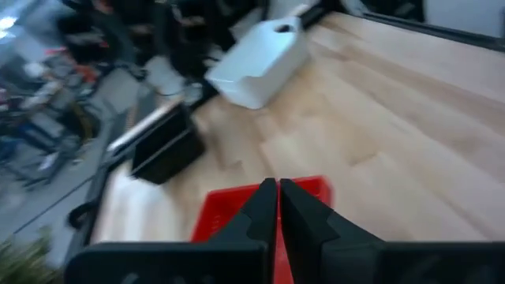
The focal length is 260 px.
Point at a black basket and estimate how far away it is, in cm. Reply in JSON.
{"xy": [169, 147], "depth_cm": 48.8}
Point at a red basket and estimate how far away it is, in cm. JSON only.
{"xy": [225, 200], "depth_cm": 32.4}
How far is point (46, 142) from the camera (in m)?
3.725
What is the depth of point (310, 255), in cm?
6.5
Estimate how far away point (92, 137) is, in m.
3.907
